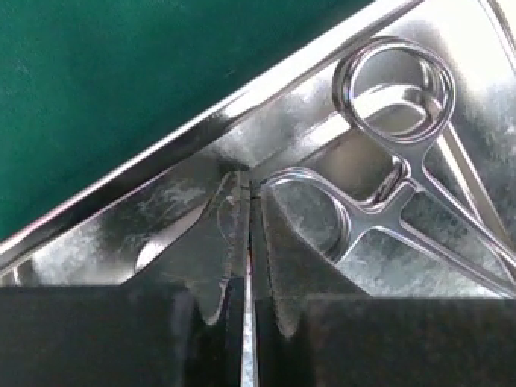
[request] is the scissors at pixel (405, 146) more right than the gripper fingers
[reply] Yes.
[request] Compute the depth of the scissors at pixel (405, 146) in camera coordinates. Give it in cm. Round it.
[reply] 15 centimeters.
